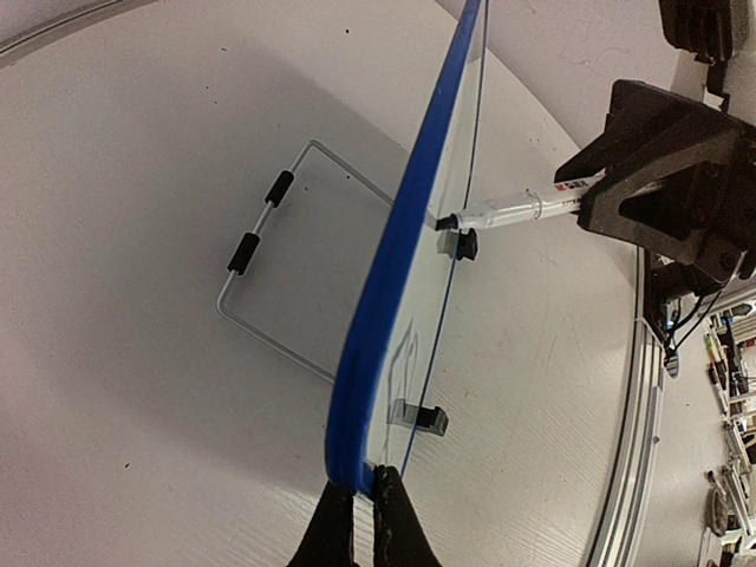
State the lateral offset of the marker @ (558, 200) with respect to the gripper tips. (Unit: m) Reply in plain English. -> Roughly 0.061 metres right for the marker @ (558, 200).
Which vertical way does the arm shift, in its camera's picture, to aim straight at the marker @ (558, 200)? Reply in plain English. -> Direction: up.
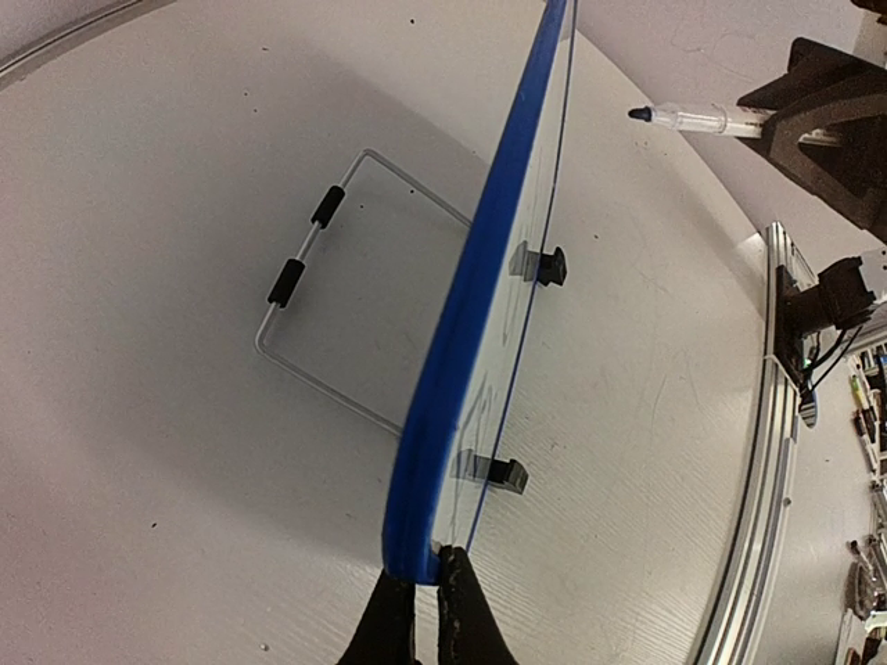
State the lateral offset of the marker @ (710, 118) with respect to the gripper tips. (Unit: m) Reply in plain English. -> Roughly 0.088 metres right for the marker @ (710, 118).
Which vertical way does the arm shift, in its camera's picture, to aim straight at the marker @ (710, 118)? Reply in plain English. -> Direction: up.
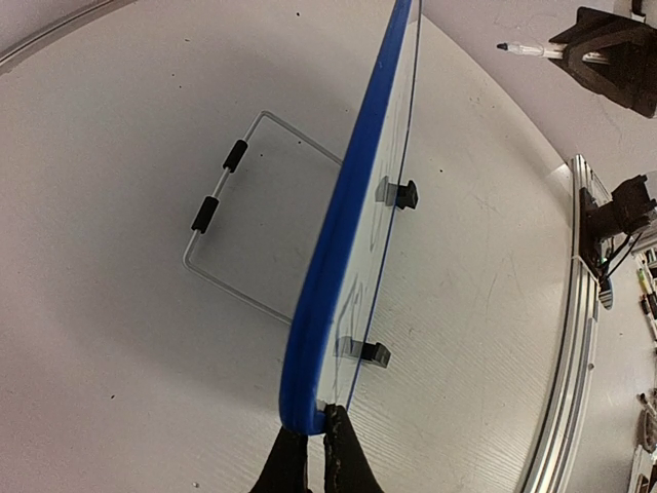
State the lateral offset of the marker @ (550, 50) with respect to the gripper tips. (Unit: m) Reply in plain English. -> Roughly 0.141 metres right for the marker @ (550, 50).
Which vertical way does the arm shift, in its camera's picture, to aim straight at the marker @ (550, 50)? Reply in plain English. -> Direction: up.
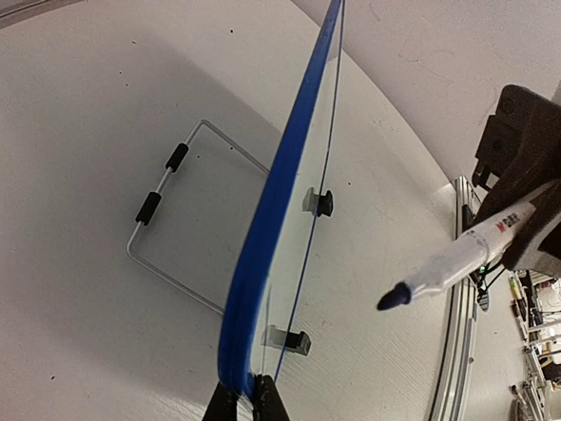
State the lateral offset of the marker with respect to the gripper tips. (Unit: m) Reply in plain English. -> Roughly 0.055 metres right for the marker.
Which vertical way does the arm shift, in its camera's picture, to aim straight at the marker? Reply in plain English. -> Direction: up.
